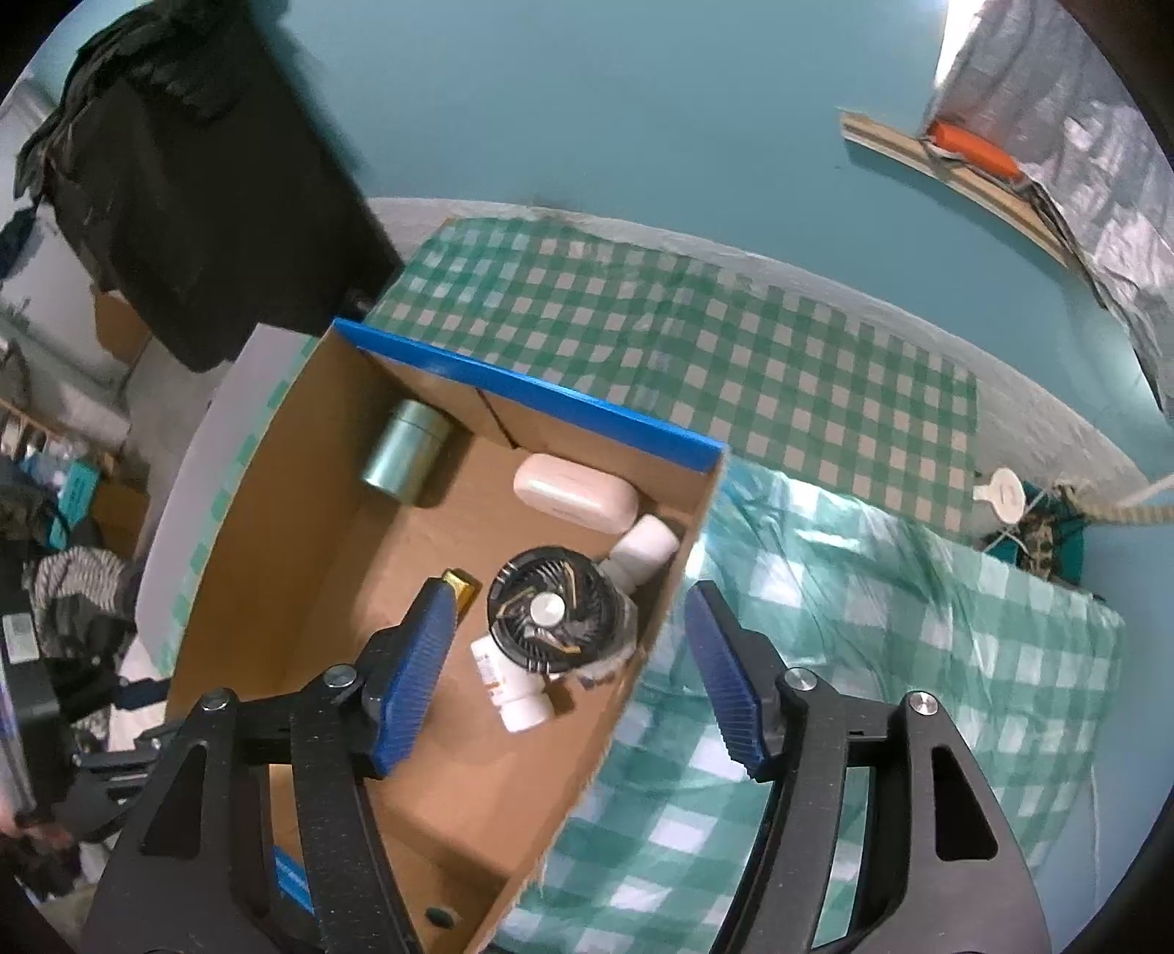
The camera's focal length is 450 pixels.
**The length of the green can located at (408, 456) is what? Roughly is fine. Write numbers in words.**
Sixty-four millimetres.

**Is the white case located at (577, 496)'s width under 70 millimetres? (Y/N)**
Y.

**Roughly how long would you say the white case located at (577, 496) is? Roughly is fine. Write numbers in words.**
Seventy-five millimetres.

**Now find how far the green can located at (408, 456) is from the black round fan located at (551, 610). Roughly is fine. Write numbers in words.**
One hundred forty-five millimetres.

